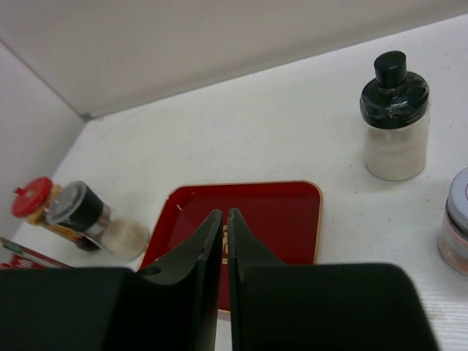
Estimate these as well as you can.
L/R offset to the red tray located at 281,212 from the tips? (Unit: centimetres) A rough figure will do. right 7 cm
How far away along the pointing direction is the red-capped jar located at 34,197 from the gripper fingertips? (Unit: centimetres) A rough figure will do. 15 cm
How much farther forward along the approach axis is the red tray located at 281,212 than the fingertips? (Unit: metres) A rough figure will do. 0.12 m
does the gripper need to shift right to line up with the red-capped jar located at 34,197 no
